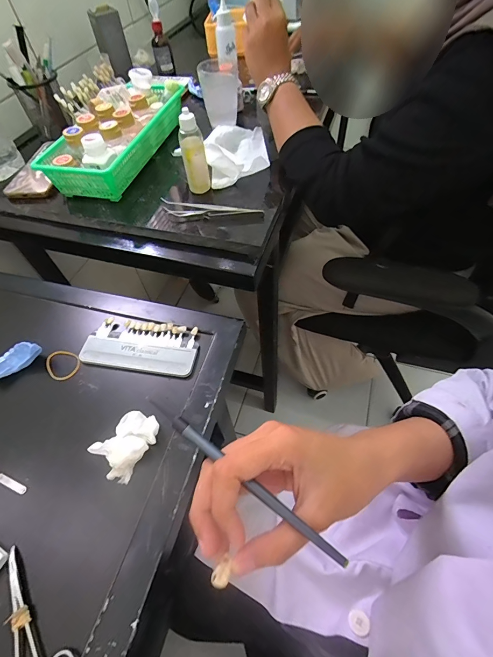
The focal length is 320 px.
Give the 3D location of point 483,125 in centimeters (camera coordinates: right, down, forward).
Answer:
(26.0, -22.4, 35.6)

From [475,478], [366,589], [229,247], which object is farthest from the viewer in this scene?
[229,247]

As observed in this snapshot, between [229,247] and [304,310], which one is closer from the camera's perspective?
[229,247]

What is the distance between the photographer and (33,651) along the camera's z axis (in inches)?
10.15

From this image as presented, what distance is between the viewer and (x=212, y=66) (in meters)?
0.540

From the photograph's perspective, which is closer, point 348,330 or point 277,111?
point 277,111

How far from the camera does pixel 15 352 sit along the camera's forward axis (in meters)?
0.404

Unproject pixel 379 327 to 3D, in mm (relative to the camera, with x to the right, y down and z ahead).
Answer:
(292, -3, 709)

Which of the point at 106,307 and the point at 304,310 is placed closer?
the point at 106,307

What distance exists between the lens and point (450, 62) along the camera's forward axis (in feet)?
1.127

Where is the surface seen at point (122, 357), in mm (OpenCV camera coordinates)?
(-155, 37, 406)

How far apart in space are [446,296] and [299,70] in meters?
0.611

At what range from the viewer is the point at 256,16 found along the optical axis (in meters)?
0.462

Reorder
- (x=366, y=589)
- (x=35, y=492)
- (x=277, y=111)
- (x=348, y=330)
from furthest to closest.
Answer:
1. (x=348, y=330)
2. (x=35, y=492)
3. (x=277, y=111)
4. (x=366, y=589)

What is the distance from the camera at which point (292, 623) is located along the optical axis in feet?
1.121

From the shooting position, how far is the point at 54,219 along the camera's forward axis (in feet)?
1.644

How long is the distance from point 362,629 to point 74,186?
2.093ft

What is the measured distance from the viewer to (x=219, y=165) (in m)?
0.490

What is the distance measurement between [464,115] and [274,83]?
271 millimetres

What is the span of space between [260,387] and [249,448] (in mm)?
769

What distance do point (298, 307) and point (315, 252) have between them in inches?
5.13

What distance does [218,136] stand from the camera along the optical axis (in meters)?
0.514

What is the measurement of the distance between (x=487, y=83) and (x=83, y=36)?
1046 mm
